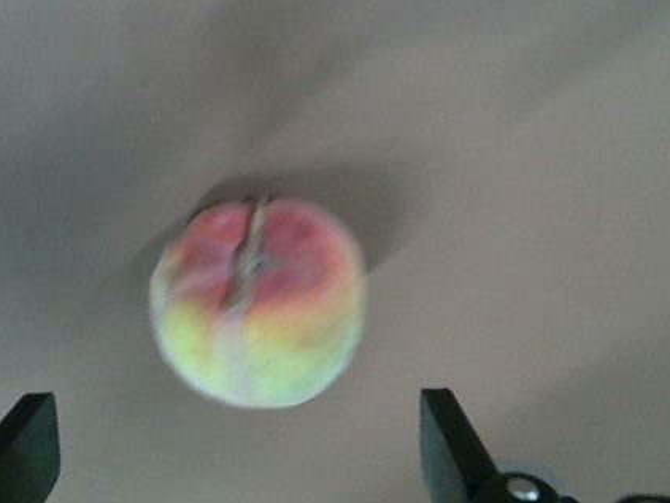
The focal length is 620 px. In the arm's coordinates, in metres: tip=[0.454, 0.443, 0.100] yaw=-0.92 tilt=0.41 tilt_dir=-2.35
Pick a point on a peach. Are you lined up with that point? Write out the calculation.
Peach: pixel (257, 302)
Going straight down, the gripper lands at: (236, 250)
Error right in the picture ≈ 0.007 m
Error up in the picture ≈ -0.011 m
Picture right, in the arm's axes = (cos(yaw), sin(yaw)) = (cos(-0.92), sin(-0.92)) = (0.606, -0.796)
Picture up, in the arm's axes = (-sin(yaw), cos(yaw)) = (0.796, 0.606)
Move = error right · picture right + error up · picture up = 0.007 · (0.606, -0.796) + (-0.011) · (0.796, 0.606) = (-0.005, -0.012) m
Target = tip + move = (0.454, 0.443) + (-0.005, -0.012) = (0.449, 0.431) m
Length of the move = √((-0.005)² + (-0.012)²) = 0.013 m
Lined up (within 0.02 m)? 0.013 < 0.02, so yes
